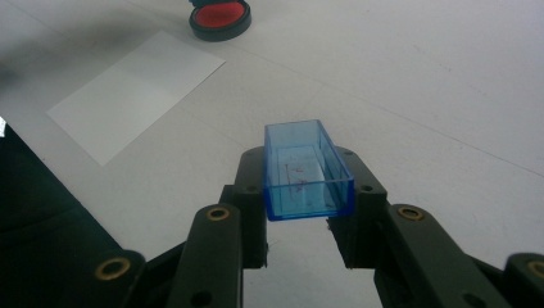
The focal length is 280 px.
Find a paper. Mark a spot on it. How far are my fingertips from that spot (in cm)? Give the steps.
Where the fingertips would meet: pixel (293, 169), depth ≈ 11.2 cm
Paper: pixel (136, 92), depth ≈ 26.8 cm
Forward = object depth − fingertip depth = 26.8 − 11.2 = 15.6 cm
Right of the fingertips ≈ -13.9 cm
Down from the fingertips ≈ -6.5 cm
Distance = √(forward² + right² + down²) = √(15.6² + (-13.9)² + (-6.5)²) = 21.9 cm
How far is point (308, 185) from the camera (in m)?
0.078
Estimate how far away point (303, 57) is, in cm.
26.9
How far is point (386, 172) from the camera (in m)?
0.193
